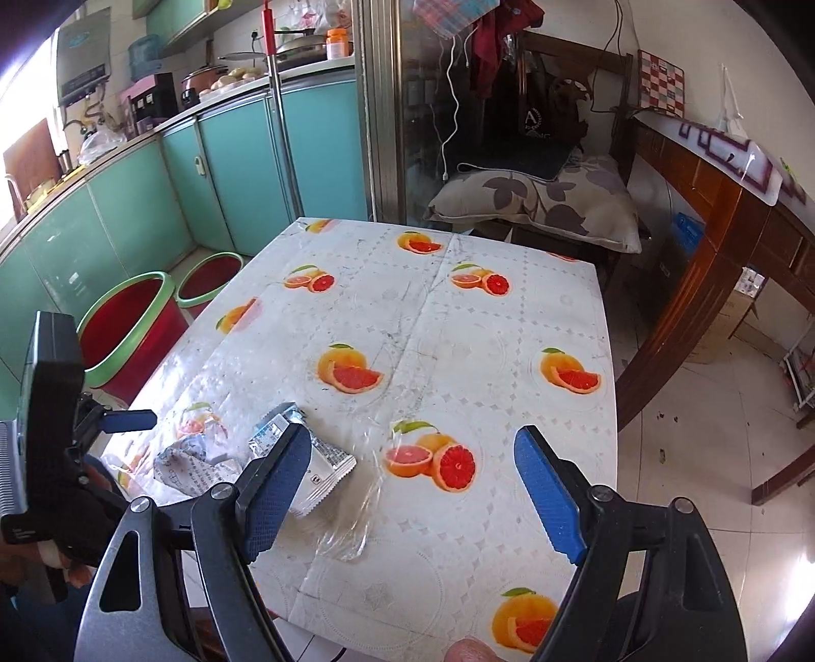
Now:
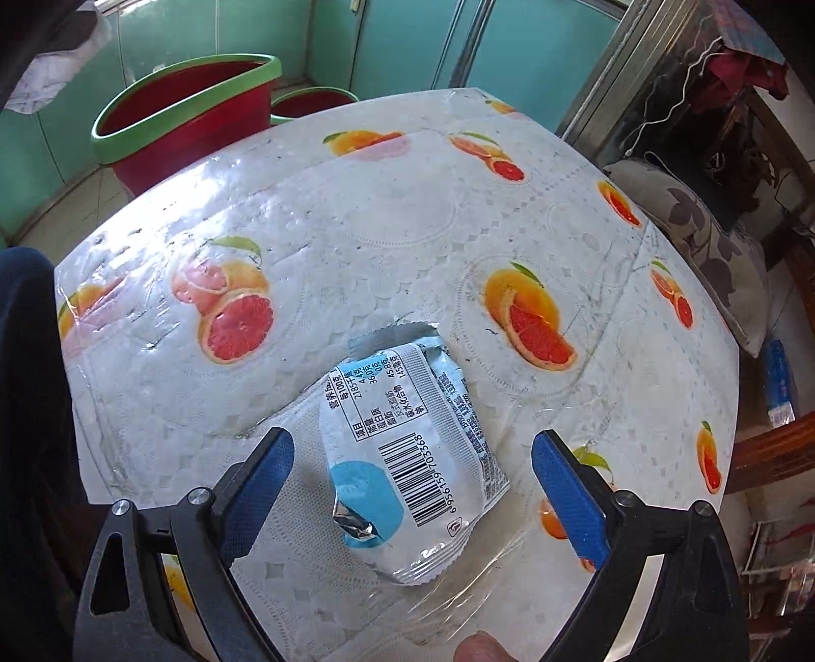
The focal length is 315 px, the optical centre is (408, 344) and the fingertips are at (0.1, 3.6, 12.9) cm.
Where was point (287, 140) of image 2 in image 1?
[197, 336]
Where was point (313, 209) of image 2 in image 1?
[225, 373]
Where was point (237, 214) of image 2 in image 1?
[191, 391]
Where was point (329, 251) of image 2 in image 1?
[239, 390]
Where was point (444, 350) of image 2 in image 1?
[295, 411]
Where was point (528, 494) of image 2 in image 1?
[372, 459]
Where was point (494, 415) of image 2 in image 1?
[337, 429]
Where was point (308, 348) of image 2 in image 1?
[245, 437]
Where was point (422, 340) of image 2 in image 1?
[285, 411]
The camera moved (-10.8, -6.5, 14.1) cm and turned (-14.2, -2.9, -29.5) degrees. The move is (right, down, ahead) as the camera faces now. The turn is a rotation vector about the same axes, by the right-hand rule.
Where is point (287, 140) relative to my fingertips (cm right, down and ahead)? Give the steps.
Same point in image 1: (197, 336)
Lens distortion: too large to triangulate
Estimated depth ~ 21.0 cm
Right of the camera ~ -10.2 cm
Down from the camera ~ -17.2 cm
From the fingertips = (right, down, depth) - fingertips = (-10.2, -17.2, 21.0) - (0.1, 3.6, 12.9) = (-10.3, -20.8, 8.1) cm
Is that point where the fingertips would close? no
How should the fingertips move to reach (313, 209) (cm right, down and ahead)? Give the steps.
Same point in image 1: (225, 373)
Lens distortion: too large to triangulate
Estimated depth ~ 18.3 cm
Right of the camera ~ -6.1 cm
Down from the camera ~ -8.7 cm
From the fingertips = (right, down, depth) - fingertips = (-6.1, -8.7, 18.3) - (0.1, 3.6, 12.9) = (-6.2, -12.3, 5.4) cm
Is that point where the fingertips would close? no
